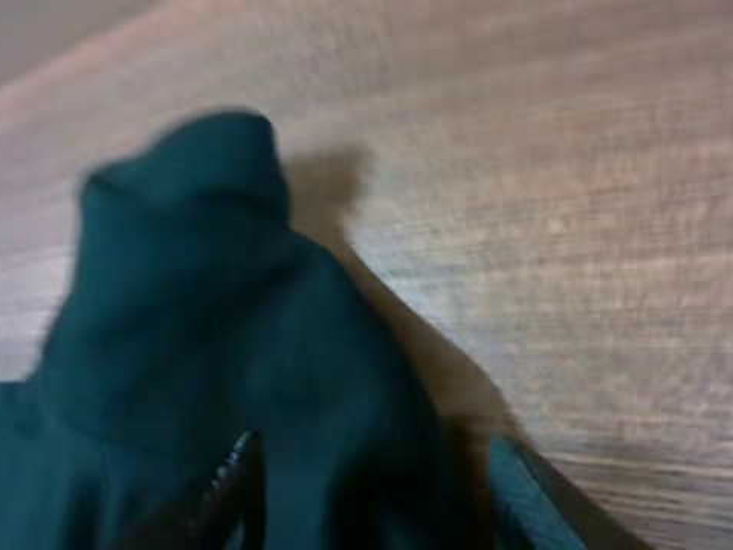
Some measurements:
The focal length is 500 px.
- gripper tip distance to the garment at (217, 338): 6.7 cm
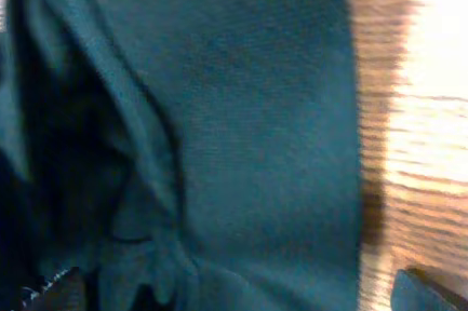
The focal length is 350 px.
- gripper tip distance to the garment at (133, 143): 5.5 cm
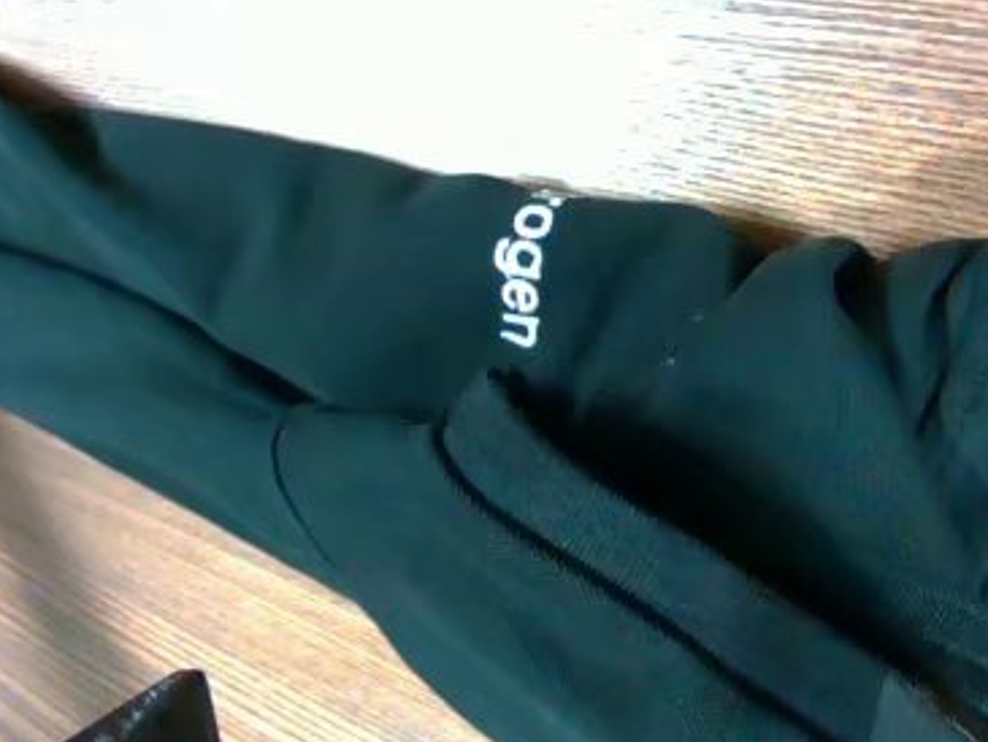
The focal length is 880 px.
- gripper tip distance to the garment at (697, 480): 7.9 cm
